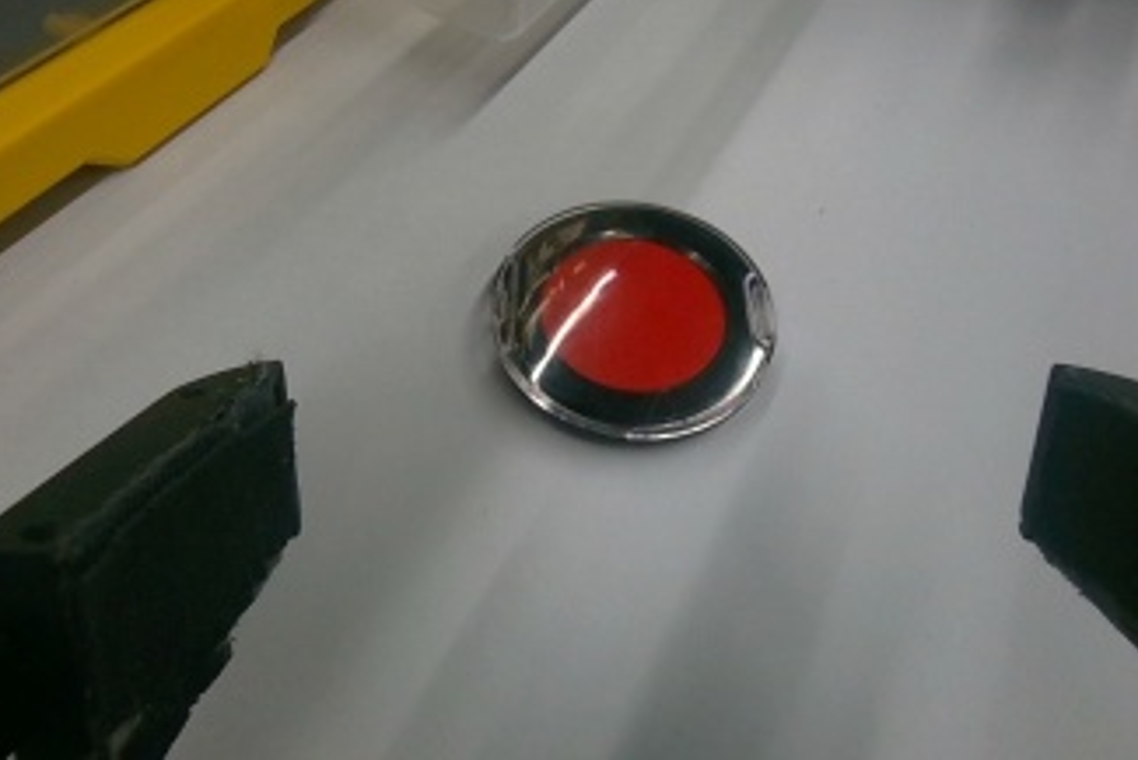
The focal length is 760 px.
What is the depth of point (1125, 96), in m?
0.237
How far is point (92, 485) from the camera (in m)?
0.061
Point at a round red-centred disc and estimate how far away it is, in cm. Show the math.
Pixel: (632, 299)
Edge pixels: (540, 315), (723, 315)
Size in pixels = 723 - 540 = 183 px
Physical size ≈ 4.0 cm
Depth = focal length · physical size / size in pixels = 760 · 4.0 / 183 = 16.6 cm
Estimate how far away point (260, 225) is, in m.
0.182
